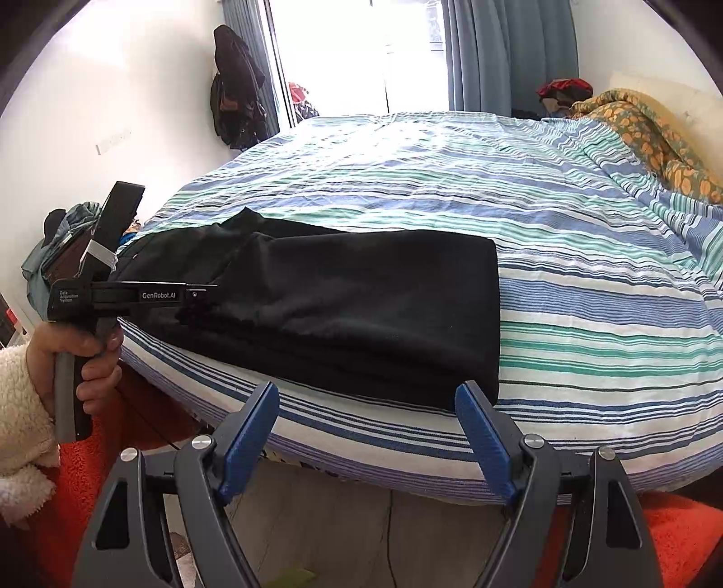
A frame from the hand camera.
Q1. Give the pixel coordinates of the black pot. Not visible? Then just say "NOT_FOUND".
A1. NOT_FOUND

Q2. depth of the spot at (x=417, y=109)
Give it in centimetres. Leave out the unit.
A2. 215.0

Q3. Which sits further from the lens, the spot at (x=198, y=134) or the spot at (x=420, y=124)?
A3. spot at (x=198, y=134)

Q4. Find the pants and give the pixel. Not visible? Then just say "NOT_FOUND".
A4. (x=362, y=308)

